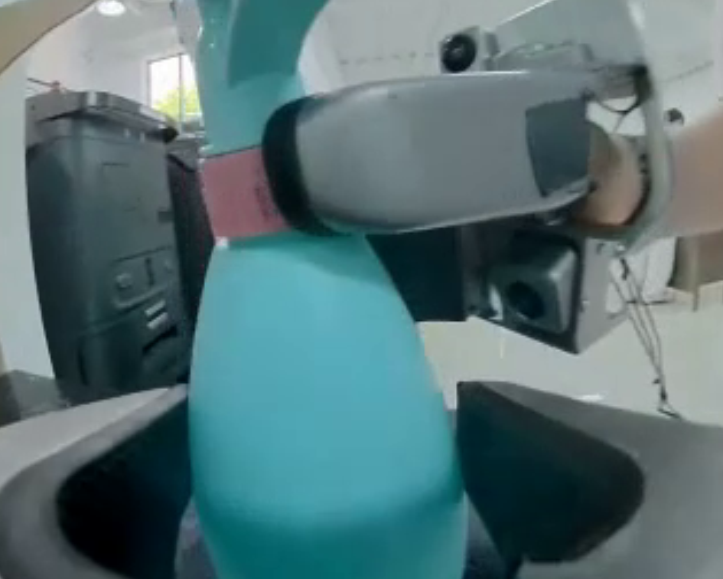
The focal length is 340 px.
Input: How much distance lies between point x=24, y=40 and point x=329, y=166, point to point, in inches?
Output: 17.5 inches
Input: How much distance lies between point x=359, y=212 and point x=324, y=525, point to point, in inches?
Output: 3.3 inches
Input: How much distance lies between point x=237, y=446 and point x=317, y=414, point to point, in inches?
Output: 1.0 inches
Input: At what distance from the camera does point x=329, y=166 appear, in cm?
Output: 4.8 centimetres
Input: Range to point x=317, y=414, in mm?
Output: 88 millimetres
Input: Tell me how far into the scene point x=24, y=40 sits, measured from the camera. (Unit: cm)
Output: 20.2 centimetres
